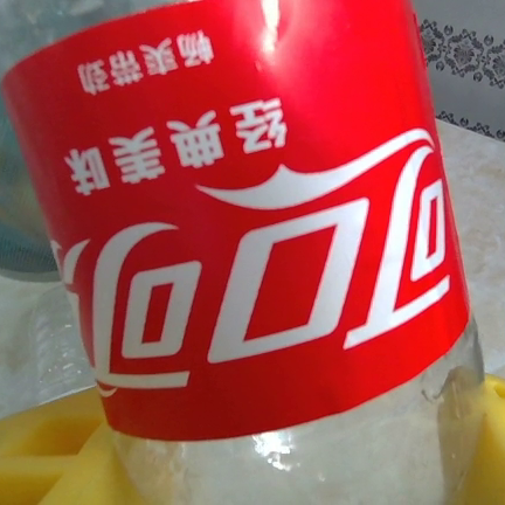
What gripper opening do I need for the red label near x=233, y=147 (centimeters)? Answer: About 5.8 centimetres
